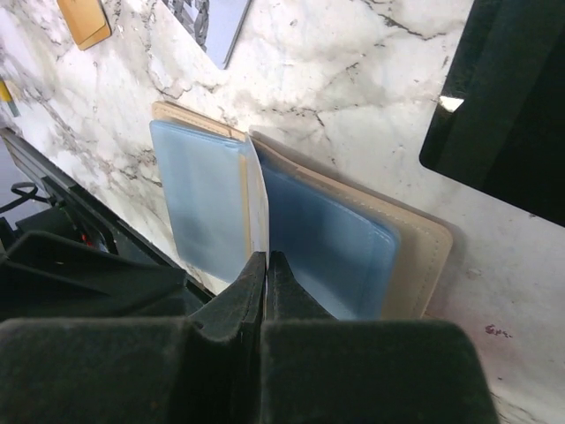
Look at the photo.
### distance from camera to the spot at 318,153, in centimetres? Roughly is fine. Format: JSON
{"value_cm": 13}

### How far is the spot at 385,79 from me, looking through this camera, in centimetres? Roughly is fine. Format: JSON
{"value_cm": 10}

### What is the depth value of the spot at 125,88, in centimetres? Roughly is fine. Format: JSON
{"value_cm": 21}

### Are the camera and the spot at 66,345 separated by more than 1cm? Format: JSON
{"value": true}

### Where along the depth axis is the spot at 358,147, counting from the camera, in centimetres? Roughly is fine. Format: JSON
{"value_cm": 11}

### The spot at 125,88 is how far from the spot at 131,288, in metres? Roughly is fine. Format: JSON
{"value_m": 0.12}

